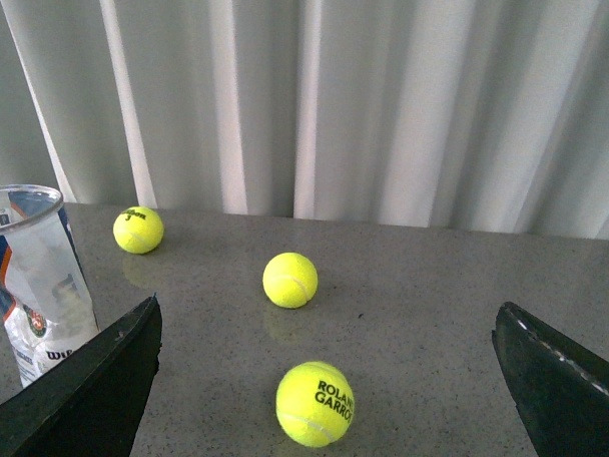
In the camera picture, the jaws need to travel toward the ball at (314,402) by going down.
Looking down the gripper's axis, the fingertips are behind the ball at (314,402) by 122 mm.
